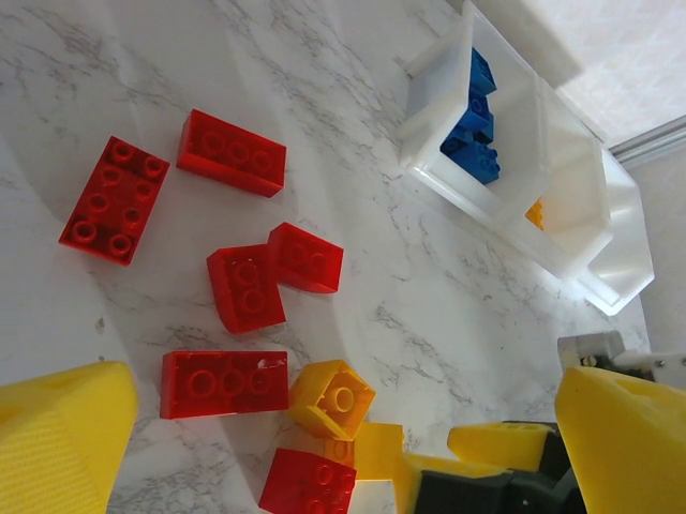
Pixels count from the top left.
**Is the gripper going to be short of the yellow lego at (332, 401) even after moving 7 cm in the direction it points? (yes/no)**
yes

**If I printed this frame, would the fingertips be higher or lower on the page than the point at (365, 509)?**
higher

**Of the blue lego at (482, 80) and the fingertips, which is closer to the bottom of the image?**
the fingertips

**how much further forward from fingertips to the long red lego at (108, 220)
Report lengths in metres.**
approx. 0.117 m

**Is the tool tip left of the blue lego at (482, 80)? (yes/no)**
yes

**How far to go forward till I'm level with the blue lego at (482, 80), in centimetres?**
approx. 35.5 cm

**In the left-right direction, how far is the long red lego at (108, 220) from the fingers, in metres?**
0.118 m to the left

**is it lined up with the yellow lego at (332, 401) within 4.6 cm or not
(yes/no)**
no

